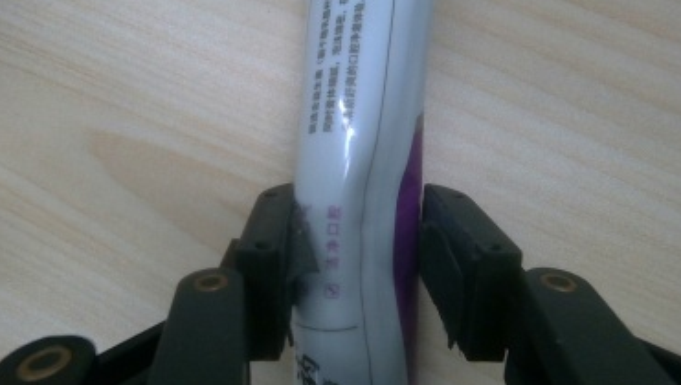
Tell me how far into the scene the tube at (366,153) sits, measured from the camera. Report lengths in inches.
3.2

What's the distance to pixel (22,59) from the camera position (inches)?
4.7

Work out which of pixel (386,96) and pixel (13,107) is closer to the camera.
pixel (386,96)

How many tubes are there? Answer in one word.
One

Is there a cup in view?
No, there isn't.

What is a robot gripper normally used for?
It is used for grasping and holding objects.

I'd like to know the distance between pixel (180,83) and the tube at (366,153). Report lengths in inches.
2.9

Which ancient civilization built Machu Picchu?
Machu Picchu was built by the Inca.

